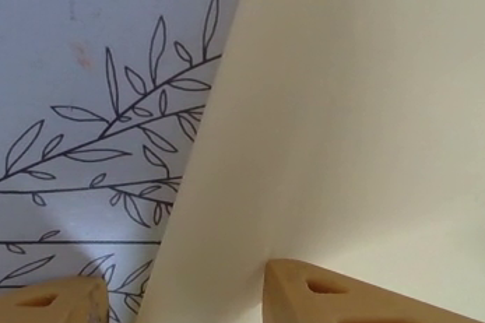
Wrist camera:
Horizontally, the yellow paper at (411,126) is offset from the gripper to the right.
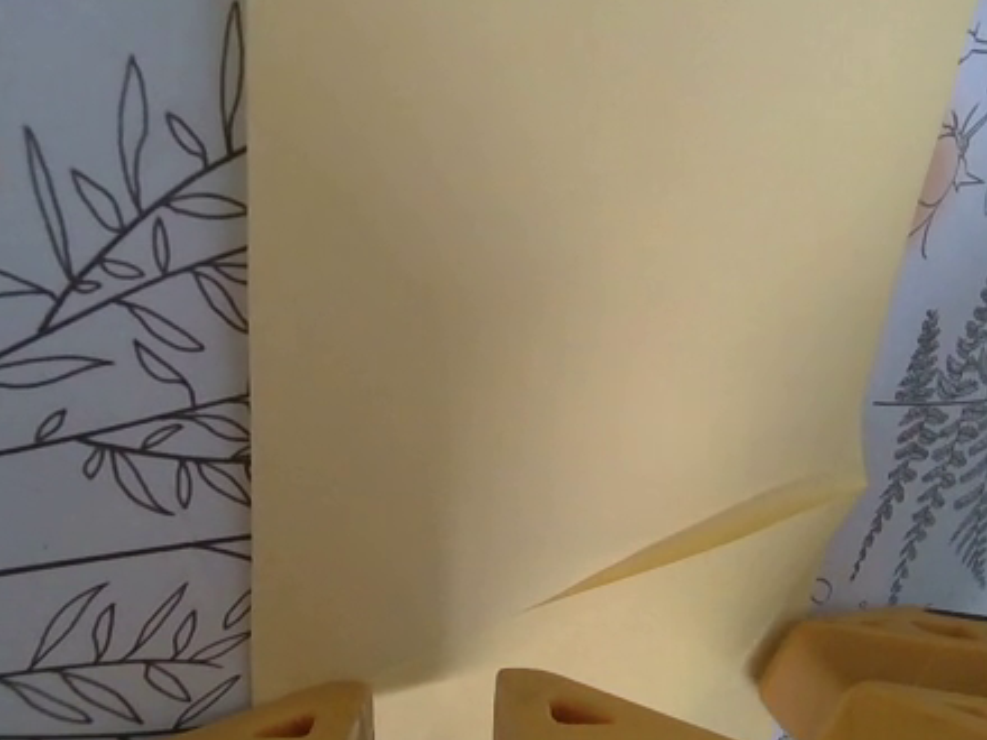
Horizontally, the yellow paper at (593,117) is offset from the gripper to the right.
